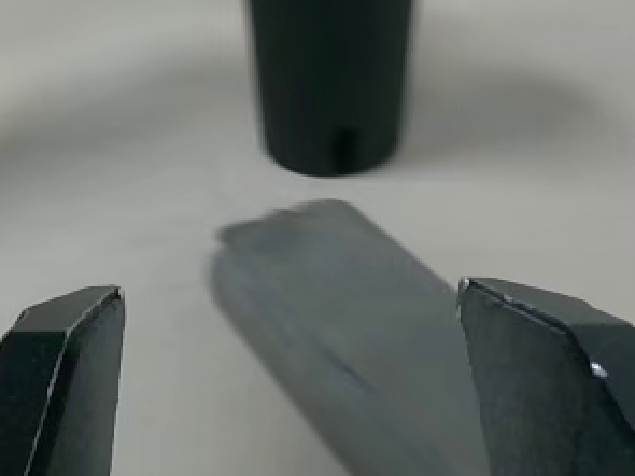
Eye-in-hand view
(1) Tell me if the case at pixel (356, 334) is beyond 46 centimeters from the camera.
Solution: No.
(2) distance from camera to the surface at (54, 192) in cm?
Solution: 32.9 centimeters.
(3) what's the gap in depth from the surface at (158, 287) to the surface at (158, 143)
In cm, please.
Solution: 8.2 centimeters.
